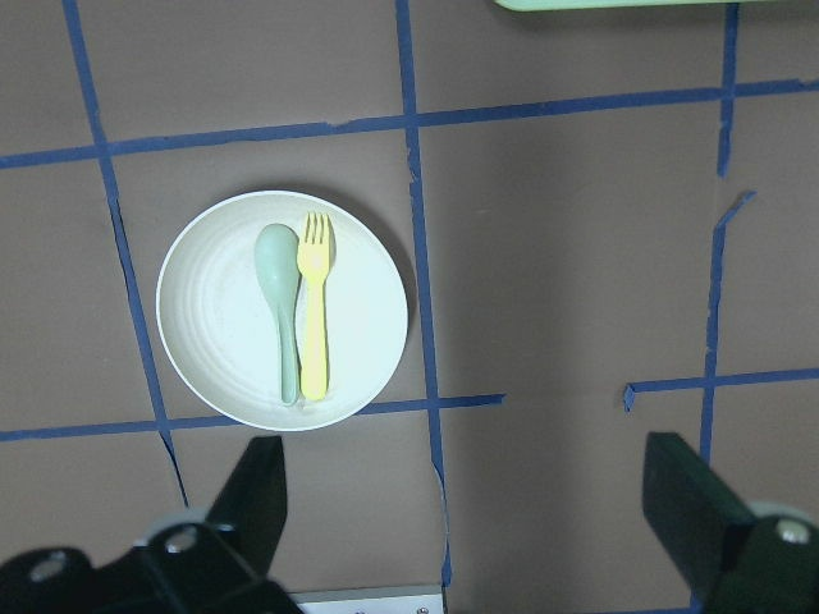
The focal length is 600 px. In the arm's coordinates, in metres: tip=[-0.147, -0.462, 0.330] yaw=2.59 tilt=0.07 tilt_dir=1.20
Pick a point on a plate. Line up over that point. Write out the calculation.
Plate: at (218, 329)
Spot straight below the gripper: (437, 240)
Offset right in the image ≈ -0.186 m
Offset up in the image ≈ -0.071 m
Image right, in the arm's axes = (cos(yaw), sin(yaw)) = (cos(2.59), sin(2.59)) = (-0.852, 0.524)
Image up, in the arm's axes = (-sin(yaw), cos(yaw)) = (-0.524, -0.852)
Move = offset right × image right + offset up × image up = -0.186 × (-0.852, 0.524) + (-0.071) × (-0.524, -0.852) = (0.196, -0.037) m
New position = tip + move = (-0.147, -0.462) + (0.196, -0.037) = (0.049, -0.499) m
Distance to move = √(0.196² + (-0.037)²) = 0.199 m
Lined up before the move (within 0.02 m)? 0.199 ≥ 0.02, so no
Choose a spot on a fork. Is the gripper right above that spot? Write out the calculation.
Fork: at (314, 242)
Spot straight below the gripper: (437, 240)
Offset right in the image ≈ -0.097 m
Offset up in the image ≈ 0.004 m
Image right, in the arm's axes = (cos(yaw), sin(yaw)) = (cos(2.59), sin(2.59)) = (-0.852, 0.524)
Image up, in the arm's axes = (-sin(yaw), cos(yaw)) = (-0.524, -0.852)
Move = offset right × image right + offset up × image up = -0.097 × (-0.852, 0.524) + 0.004 × (-0.524, -0.852) = (0.081, -0.054) m
New position = tip + move = (-0.147, -0.462) + (0.081, -0.054) = (-0.066, -0.516) m
Distance to move = √(0.081² + (-0.054)²) = 0.097 m
Lined up (within 0.02 m)? 0.097 ≥ 0.02, so no
